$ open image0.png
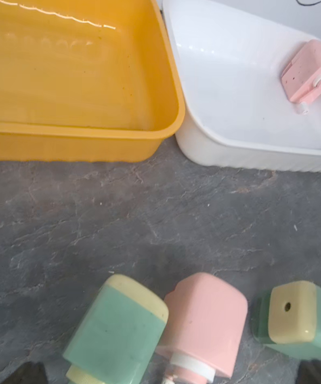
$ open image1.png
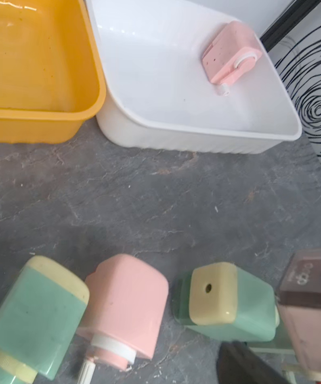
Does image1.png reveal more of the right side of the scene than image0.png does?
yes

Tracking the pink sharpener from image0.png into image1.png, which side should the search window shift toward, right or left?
left

